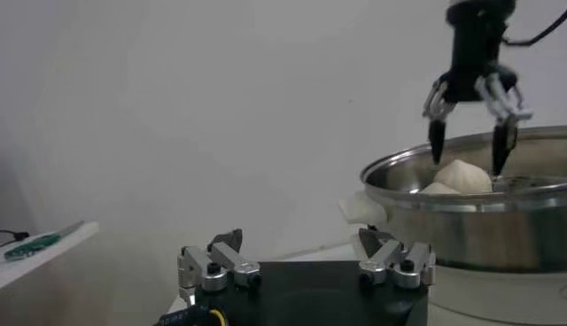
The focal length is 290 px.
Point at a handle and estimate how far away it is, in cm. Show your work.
Location: (363, 211)
Edge pixels: (345, 220), (378, 203)
Span in pixels = √((378 - 345)² + (220 - 203)²) = 37 px
True span ≈ 4.3 cm
Depth = focal length × true span / span in pixels = 290 × 4.3 / 37 = 33.7 cm
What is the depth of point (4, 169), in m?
0.676
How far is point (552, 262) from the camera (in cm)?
23.3
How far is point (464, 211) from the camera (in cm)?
25.5
